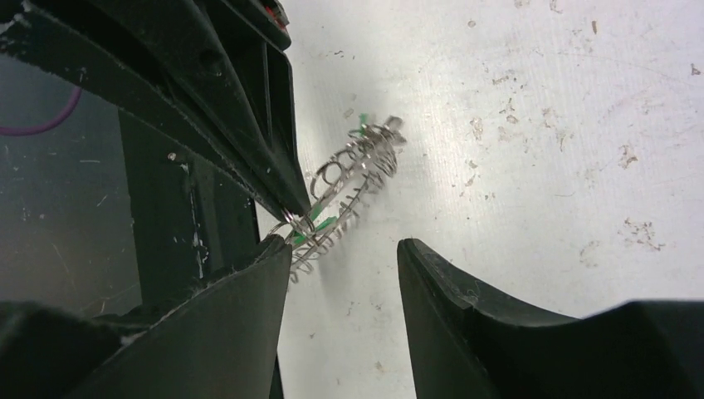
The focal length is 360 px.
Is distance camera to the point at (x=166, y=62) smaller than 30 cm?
Yes.
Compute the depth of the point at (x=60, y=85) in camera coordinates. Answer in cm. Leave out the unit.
39.8
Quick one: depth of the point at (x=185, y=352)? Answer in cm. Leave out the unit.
5.6
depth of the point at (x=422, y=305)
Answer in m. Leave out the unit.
0.104
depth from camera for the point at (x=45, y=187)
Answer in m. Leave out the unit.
0.396
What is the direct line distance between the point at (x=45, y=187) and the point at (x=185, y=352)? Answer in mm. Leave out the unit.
464
